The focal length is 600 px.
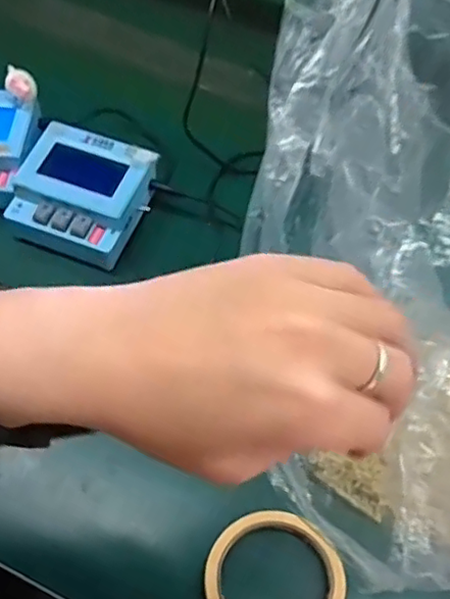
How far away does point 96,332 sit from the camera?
0.198 metres

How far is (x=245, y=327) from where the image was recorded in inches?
7.66

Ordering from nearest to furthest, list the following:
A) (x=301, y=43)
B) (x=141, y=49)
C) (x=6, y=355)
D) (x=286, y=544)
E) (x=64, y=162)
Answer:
(x=6, y=355) → (x=301, y=43) → (x=286, y=544) → (x=64, y=162) → (x=141, y=49)

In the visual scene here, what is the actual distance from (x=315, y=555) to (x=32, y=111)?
1.448 feet

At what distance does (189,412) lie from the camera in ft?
0.648

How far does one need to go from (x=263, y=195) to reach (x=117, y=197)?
0.846 feet

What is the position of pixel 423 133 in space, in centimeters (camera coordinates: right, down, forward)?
(8.5, -6.8, 29.9)

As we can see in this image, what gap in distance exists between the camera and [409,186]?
295mm

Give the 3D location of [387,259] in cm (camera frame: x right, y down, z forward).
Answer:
(6.8, -1.4, 27.9)

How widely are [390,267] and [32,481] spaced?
29.7 centimetres

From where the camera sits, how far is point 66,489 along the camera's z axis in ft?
1.369

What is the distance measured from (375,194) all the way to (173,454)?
150 mm

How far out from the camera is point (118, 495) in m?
0.417

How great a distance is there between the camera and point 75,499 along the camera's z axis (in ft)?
1.369

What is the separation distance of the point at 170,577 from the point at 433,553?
0.635ft

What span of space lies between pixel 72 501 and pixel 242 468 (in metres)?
0.253

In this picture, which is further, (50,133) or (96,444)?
(50,133)

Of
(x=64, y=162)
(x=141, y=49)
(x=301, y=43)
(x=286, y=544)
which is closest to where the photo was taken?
(x=301, y=43)

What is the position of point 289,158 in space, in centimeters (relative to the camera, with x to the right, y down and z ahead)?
(2.6, -5.8, 28.6)

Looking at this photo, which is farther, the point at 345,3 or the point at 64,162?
the point at 64,162

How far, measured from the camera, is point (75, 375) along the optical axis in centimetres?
19.9

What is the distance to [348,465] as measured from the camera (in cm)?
42.1

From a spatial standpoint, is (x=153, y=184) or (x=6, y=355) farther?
(x=153, y=184)
